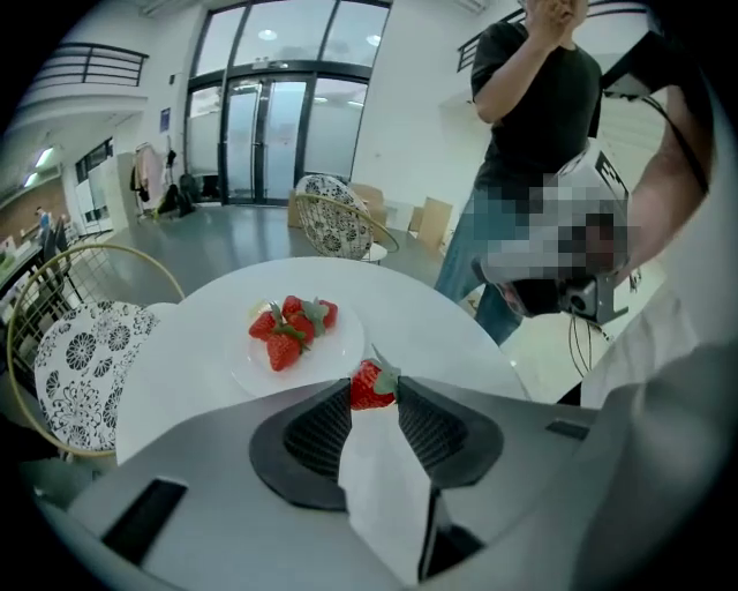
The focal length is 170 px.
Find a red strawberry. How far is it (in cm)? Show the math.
Position in the image: (295, 321)
Endpoints: (292, 314), (313, 339)
Apparent size = √((313 − 292)² + (339 − 314)²) = 33 px
Actual size ≈ 3.4 cm
Distance = focal length × actual size ÷ apparent size = 170 × 3.4 ÷ 33 = 17.5 cm
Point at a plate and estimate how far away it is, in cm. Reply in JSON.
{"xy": [334, 356], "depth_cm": 17.4}
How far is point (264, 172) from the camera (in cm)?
255.4
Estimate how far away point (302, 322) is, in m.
0.171
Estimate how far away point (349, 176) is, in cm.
281.7
